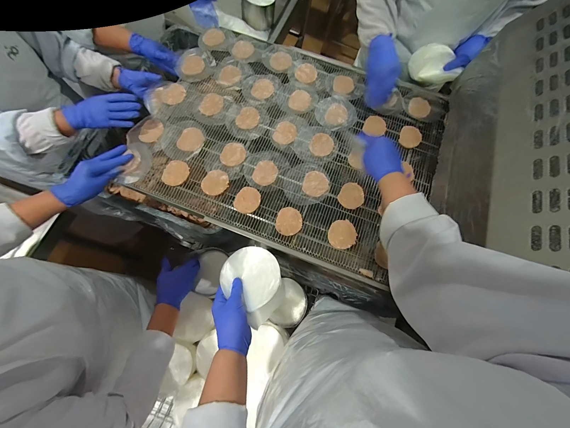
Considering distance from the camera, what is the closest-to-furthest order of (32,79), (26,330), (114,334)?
(26,330)
(114,334)
(32,79)

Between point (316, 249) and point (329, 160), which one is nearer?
point (316, 249)

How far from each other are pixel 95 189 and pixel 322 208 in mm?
566

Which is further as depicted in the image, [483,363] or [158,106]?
[158,106]

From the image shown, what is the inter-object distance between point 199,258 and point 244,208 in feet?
0.836

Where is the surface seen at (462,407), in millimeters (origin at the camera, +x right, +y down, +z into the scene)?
(116, 126, 159)

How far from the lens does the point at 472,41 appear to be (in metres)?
0.737

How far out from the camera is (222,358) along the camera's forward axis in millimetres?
391

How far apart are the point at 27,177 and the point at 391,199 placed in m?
1.116

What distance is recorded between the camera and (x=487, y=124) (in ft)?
1.586

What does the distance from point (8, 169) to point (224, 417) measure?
3.338ft

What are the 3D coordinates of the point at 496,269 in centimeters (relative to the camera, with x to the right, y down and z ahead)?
(23.4, 6.2, 27.0)

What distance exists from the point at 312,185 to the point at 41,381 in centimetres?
59.3

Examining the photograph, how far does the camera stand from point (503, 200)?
1.313ft

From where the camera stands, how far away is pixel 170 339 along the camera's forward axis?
56.4cm

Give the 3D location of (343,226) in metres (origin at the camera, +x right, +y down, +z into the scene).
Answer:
(0.143, 0.030, 0.601)

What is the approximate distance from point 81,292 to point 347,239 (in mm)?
565

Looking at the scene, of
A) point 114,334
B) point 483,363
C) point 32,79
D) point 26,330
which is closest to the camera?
point 483,363

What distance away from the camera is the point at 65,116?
0.593 m

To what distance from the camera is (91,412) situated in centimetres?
38.1

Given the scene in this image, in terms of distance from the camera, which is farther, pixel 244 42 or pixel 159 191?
pixel 244 42

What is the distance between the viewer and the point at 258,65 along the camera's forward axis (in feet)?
2.473

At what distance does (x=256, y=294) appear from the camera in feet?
1.542
